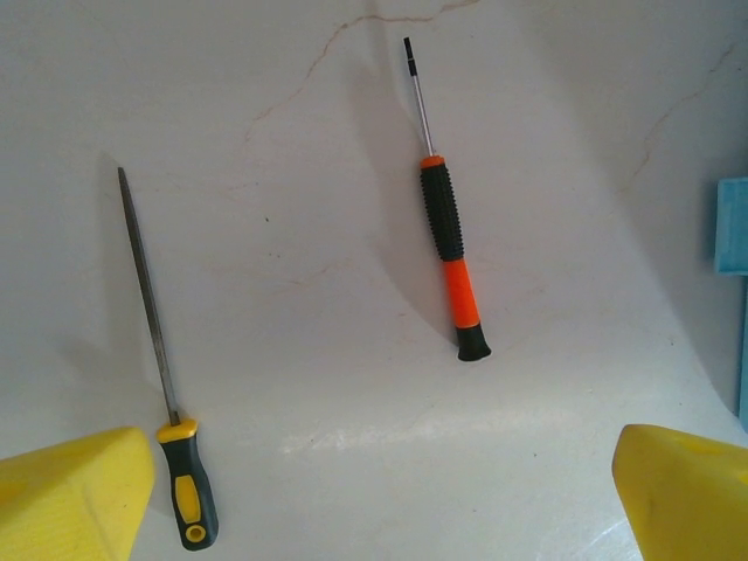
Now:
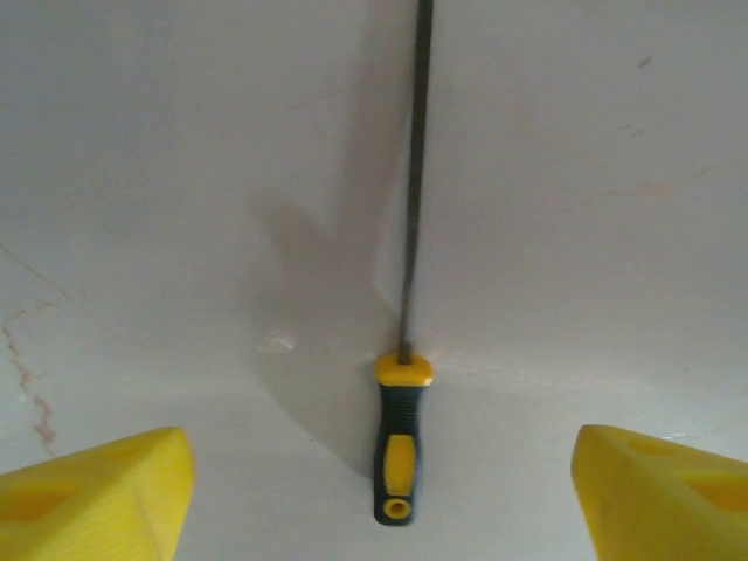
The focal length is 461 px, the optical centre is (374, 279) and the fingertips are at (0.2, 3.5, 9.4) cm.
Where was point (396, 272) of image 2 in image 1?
[156, 366]
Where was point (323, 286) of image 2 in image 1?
[110, 386]
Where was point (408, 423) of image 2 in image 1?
[186, 466]
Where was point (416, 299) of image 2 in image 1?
[174, 380]
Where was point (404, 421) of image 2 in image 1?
[183, 465]
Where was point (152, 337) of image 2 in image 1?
out of view
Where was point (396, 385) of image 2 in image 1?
[170, 441]
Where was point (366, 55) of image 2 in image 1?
[105, 243]
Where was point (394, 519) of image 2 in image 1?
[196, 543]
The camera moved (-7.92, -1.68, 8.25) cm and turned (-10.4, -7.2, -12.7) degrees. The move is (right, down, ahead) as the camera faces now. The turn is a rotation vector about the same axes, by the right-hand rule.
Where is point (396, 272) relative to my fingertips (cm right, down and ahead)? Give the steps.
In image 1: (156, 366)
Lens distortion: small
Corrected for the turn = (156, 366) rotated by (10.4, 7.2, 12.7) degrees = (221, 239)
Shift in x = 221 - 396 = -175 px
Pixels from centre = 221 - 374 = -153 px
Depth = (focal length * move right - pixels from centre * move ahead) / shift = (461 * (-7.92) - (-153) * 8.25) / (-175) = (-3651.12 - (-1262.25)) / (-175) = -2388.87 / (-175) = 13.7 cm
Right of the camera = (x - centre x) * depth / focal length = (396 - 374) * 13.7 / 461 = 0.7 cm
Down from the camera = (y - centre y) * depth / focal length = (272 - 279) * 13.7 / 461 = -0.2 cm
Offset = (right, down, depth) - fingertips = (0.7, -0.2, 13.7) - (0.2, 3.5, 9.4) = (0.5, -3.7, 4.3) cm
Between the fingers? no
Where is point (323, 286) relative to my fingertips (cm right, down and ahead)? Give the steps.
In image 1: (110, 386)
Lens distortion: small
Corrected for the turn = (110, 386) rotated by (10.4, 7.2, 12.7) degrees = (178, 248)
Shift in x = 178 - 323 = -145 px
Pixels from centre = 178 - 374 = -196 px
Depth = (focal length * move right - pixels from centre * move ahead) / shift = (461 * (-7.92) - (-196) * 8.25) / (-145) = (-3651.12 - (-1617)) / (-145) = -2034.12 / (-145) = 14.0 cm
Right of the camera = (x - centre x) * depth / focal length = (323 - 374) * 14.0 / 461 = -1.5 cm
Down from the camera = (y - centre y) * depth / focal length = (286 - 279) * 14.0 / 461 = 0.2 cm
Offset = (right, down, depth) - fingertips = (-1.5, 0.2, 14.0) - (0.2, 3.5, 9.4) = (-1.7, -3.3, 4.6) cm
Between the fingers? no
